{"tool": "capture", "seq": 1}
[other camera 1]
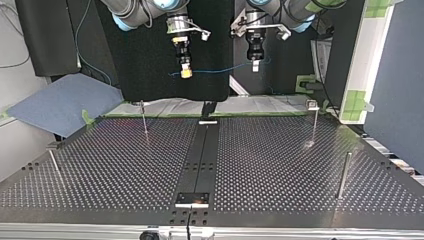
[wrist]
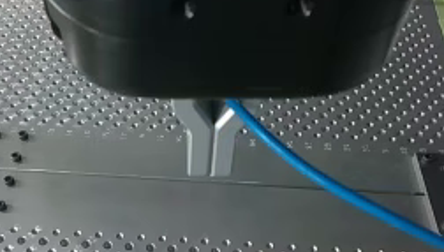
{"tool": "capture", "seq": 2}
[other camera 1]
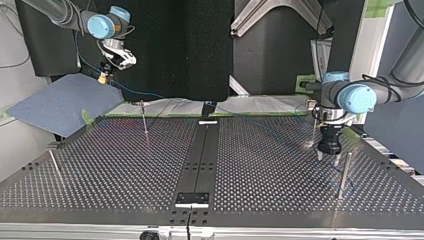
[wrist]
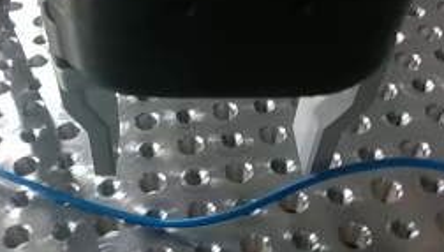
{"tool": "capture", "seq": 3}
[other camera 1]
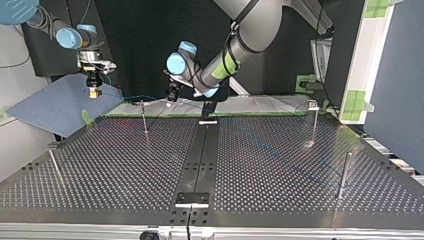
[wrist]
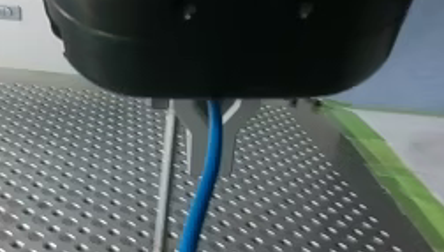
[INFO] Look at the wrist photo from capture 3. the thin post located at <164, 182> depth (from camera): 12.3 inches
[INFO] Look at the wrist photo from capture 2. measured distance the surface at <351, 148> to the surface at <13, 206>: 4.4 inches
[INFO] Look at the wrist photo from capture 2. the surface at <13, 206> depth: 6.5 inches
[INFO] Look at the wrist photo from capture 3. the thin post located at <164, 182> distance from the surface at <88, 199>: 4.2 inches
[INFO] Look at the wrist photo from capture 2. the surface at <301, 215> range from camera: 6.4 inches
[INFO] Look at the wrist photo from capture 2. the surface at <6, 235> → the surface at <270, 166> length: 3.4 inches
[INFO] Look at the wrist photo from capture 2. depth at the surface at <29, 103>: 7.9 inches
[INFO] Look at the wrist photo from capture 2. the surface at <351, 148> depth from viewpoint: 7.1 inches
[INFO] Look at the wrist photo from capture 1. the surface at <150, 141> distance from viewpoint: 22.4 inches
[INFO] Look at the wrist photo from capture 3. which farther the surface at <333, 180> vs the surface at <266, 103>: the surface at <266, 103>
